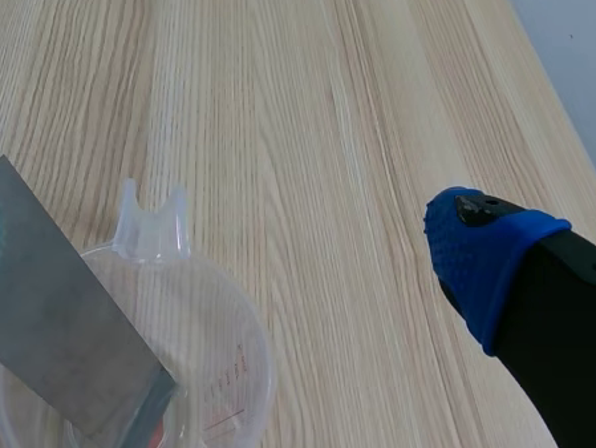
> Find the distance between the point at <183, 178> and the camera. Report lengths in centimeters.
approx. 32.0 centimeters
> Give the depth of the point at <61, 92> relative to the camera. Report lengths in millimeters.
approx. 320 millimeters
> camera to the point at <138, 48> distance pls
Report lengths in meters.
approx. 0.361 meters
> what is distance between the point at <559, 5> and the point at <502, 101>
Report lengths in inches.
approx. 9.9 inches
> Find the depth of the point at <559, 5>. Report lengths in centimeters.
approx. 63.6 centimeters
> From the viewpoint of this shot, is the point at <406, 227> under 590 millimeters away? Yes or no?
yes
